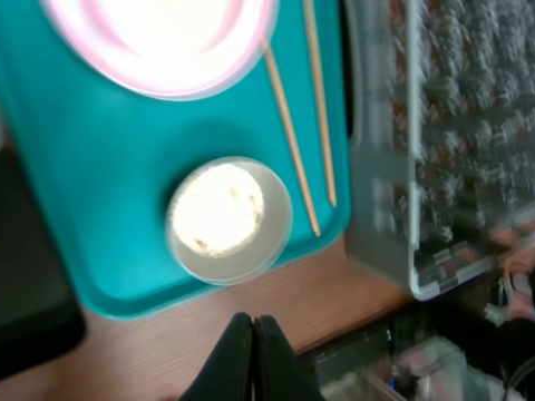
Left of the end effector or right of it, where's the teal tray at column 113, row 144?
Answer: left
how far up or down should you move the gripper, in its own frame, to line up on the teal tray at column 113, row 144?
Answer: 2.2cm down
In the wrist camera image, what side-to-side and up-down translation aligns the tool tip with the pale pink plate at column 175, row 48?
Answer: 6.7cm to the left, 5.4cm up
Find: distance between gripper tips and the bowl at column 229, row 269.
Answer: approx. 26.7cm
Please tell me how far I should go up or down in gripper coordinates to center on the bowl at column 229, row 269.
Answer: 14.6cm down
